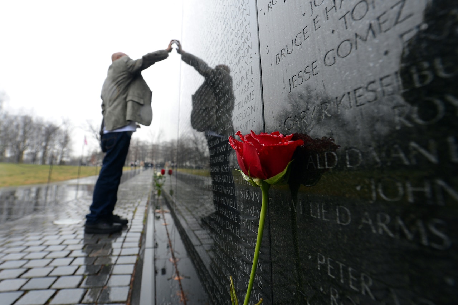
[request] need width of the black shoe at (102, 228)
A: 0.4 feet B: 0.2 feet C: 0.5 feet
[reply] A
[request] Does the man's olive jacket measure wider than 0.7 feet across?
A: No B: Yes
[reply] B
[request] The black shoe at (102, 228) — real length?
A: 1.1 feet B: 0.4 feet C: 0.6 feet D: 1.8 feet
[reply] A
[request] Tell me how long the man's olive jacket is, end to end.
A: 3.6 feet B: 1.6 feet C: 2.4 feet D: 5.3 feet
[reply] C
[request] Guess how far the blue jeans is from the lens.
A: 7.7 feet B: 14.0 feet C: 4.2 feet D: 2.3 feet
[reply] A
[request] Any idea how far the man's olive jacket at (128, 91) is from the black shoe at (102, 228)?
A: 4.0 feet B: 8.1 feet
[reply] A
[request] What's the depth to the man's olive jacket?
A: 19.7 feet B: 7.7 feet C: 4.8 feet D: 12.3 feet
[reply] B
